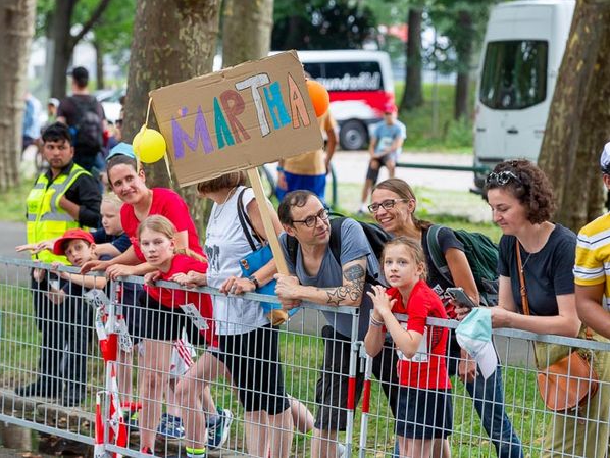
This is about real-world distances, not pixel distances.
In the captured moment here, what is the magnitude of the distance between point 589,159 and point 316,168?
11.2 ft

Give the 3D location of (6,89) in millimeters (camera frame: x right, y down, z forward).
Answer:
(-4862, -2277, 33780)

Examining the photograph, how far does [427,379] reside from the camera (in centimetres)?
872

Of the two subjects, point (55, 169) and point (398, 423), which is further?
point (55, 169)

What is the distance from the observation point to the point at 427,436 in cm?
900

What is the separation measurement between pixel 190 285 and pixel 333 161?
4318cm

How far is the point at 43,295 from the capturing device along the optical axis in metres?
12.0

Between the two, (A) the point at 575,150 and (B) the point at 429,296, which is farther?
(A) the point at 575,150

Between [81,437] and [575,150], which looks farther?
[575,150]

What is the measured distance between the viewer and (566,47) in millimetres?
20163

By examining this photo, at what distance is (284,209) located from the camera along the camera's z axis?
9.44 m

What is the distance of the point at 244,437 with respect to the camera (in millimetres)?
10153

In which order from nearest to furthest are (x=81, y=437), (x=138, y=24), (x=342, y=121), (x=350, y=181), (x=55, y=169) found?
(x=81, y=437) → (x=55, y=169) → (x=138, y=24) → (x=350, y=181) → (x=342, y=121)

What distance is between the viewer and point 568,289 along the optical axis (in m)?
8.25

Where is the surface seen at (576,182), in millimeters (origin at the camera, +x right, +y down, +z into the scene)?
(2555, -441, 19483)

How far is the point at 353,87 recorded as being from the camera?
204 feet

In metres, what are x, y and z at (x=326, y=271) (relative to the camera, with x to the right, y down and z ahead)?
(0.10, 0.20, 9.61)

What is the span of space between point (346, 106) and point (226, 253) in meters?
51.6

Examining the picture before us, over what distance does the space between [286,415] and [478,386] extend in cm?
130

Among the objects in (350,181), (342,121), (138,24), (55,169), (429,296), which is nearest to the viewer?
(429,296)

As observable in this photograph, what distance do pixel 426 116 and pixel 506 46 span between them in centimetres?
3652

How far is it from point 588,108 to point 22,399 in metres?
8.63

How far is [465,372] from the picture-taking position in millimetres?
8573
